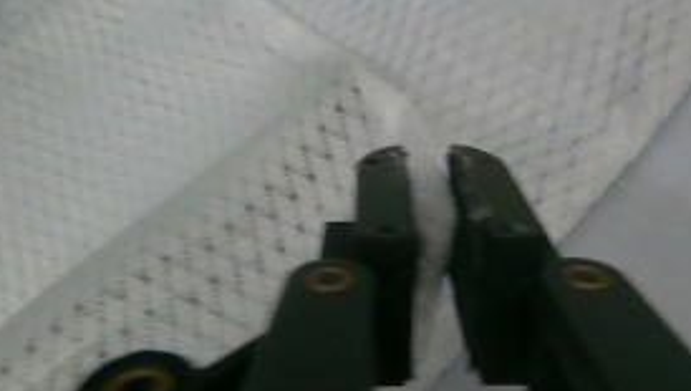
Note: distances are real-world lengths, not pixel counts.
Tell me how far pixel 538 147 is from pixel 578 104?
0.053 ft

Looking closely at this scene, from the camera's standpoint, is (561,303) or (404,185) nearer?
(561,303)

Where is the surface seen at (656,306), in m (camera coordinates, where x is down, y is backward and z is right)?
(0.025, -0.117, 0.070)

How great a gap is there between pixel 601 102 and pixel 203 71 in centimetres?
12.3

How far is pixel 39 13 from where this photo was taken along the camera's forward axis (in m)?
0.221

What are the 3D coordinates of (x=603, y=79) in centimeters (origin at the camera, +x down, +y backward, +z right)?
(-3.1, -13.9, 6.9)

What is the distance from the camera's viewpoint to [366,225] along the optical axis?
0.077 meters

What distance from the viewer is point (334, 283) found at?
0.071 metres

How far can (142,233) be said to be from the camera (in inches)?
5.80

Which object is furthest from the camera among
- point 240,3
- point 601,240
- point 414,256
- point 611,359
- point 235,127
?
point 240,3

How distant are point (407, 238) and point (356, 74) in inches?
3.59

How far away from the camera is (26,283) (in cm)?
17.3

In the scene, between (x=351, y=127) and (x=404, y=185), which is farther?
(x=351, y=127)

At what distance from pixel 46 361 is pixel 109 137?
7.9 centimetres

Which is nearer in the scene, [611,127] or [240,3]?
[611,127]

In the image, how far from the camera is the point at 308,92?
15.9 centimetres

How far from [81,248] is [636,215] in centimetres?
15.3

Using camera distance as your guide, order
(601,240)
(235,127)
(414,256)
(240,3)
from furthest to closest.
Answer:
(240,3), (235,127), (601,240), (414,256)

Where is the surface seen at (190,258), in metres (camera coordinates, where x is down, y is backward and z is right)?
(0.015, -0.132, -0.036)

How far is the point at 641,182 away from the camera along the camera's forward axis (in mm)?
127

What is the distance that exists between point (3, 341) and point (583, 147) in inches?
6.06

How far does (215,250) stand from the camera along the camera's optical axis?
0.131m

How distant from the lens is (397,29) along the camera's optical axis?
0.544 ft
